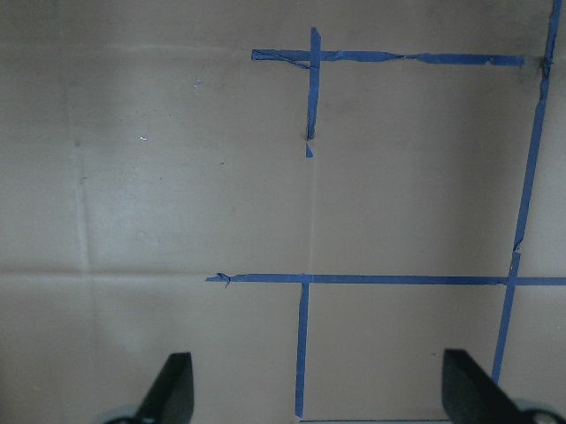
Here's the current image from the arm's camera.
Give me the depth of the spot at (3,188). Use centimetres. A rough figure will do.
Roughly 44cm.
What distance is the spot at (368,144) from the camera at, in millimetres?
Its depth is about 438mm.
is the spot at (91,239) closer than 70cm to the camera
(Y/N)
Y
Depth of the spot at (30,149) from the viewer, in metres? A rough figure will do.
It's about 0.43m away.
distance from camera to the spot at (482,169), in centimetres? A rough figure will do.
Maybe 45cm.
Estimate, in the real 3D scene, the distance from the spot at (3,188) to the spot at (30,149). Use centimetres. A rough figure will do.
Just about 5cm.
